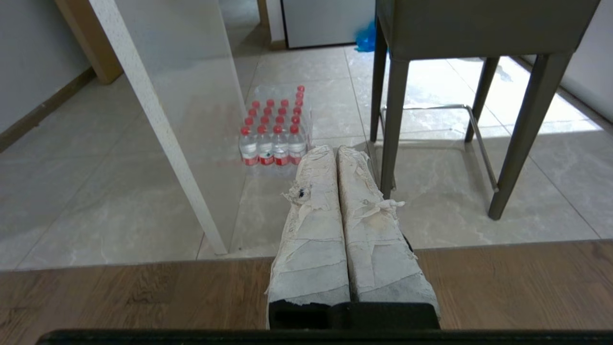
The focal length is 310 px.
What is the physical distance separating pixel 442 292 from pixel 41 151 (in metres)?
1.89

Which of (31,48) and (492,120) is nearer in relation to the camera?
(492,120)

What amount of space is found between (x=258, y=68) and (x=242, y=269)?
153.8cm

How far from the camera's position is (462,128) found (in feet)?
4.53

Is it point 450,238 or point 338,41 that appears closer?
point 450,238

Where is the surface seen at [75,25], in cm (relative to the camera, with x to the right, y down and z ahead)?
(-140.1, -89.6, 184.7)

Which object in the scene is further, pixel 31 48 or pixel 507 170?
pixel 31 48

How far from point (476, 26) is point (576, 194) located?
800 mm

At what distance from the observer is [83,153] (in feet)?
4.88

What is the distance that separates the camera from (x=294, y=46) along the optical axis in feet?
7.42

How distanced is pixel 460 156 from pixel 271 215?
78.1 cm

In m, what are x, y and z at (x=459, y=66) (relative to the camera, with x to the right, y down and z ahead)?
(0.917, -0.649, 1.859)

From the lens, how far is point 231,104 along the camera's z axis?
1.12m

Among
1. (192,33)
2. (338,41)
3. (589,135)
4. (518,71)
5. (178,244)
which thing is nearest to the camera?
(192,33)

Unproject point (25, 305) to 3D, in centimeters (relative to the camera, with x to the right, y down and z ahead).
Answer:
(-82.5, 38.4, 89.7)

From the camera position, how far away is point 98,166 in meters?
1.39

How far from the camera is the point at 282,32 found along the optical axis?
2239 millimetres

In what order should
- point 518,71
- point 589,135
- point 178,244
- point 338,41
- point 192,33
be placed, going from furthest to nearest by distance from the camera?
1. point 338,41
2. point 518,71
3. point 589,135
4. point 178,244
5. point 192,33

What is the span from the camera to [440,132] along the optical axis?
53.80 inches

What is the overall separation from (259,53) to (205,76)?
1.52 m

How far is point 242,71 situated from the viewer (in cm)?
207.1

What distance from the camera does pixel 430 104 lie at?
1562mm

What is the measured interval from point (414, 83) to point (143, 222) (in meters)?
1.52
